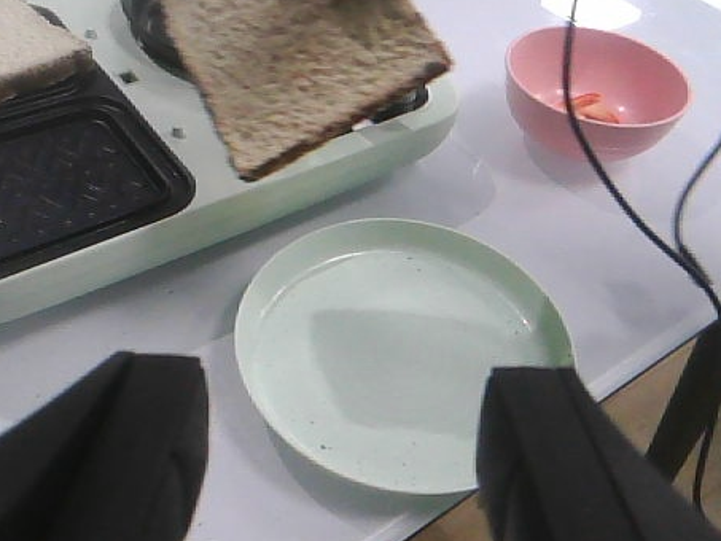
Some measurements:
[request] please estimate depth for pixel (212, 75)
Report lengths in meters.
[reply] I'd estimate 0.347 meters.
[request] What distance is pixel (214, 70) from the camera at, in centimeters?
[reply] Roughly 34.7 centimeters from the viewpoint.
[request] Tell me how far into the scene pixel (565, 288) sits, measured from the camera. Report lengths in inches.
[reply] I'd say 19.6 inches.
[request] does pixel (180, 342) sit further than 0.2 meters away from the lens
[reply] Yep.
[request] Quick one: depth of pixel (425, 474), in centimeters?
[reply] It's about 38.8 centimeters away.
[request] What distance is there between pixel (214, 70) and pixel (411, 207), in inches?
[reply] approx 8.6 inches
